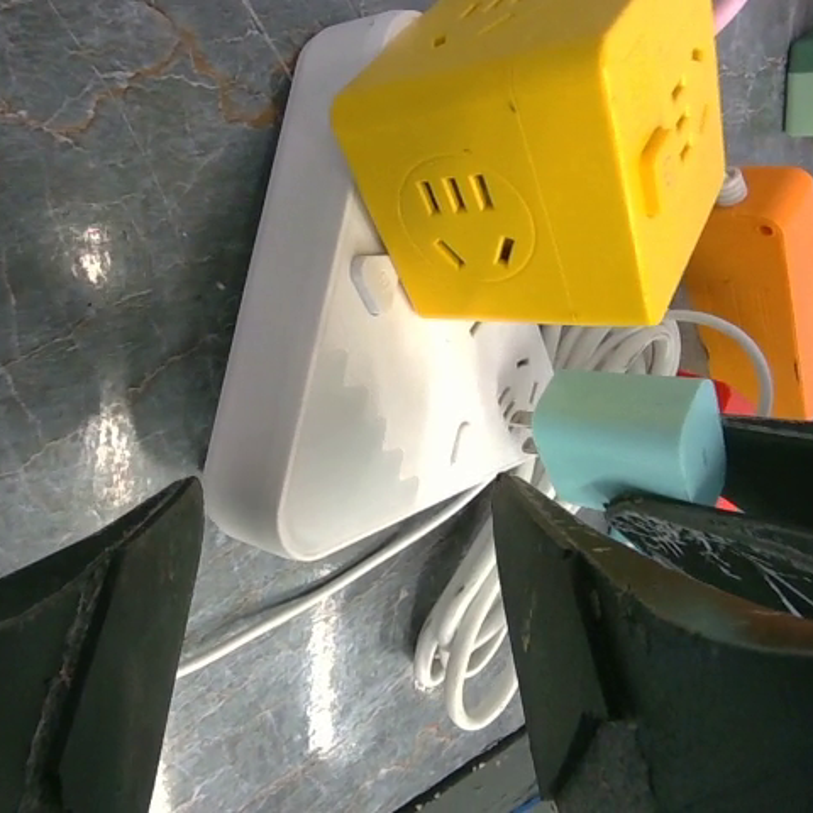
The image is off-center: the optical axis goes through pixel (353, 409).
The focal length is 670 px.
What are the components, in cm, of the vector that starts at the fingertips and ends at the white power strip? Use camera axes x right, y down, z forward. -> (0.4, -1.8, 1.5)
What move, in cm along the camera axes (x right, y down, z forward), would bring the gripper's fingertips exactly to the teal plug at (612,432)? -> (6.9, -1.2, 2.3)
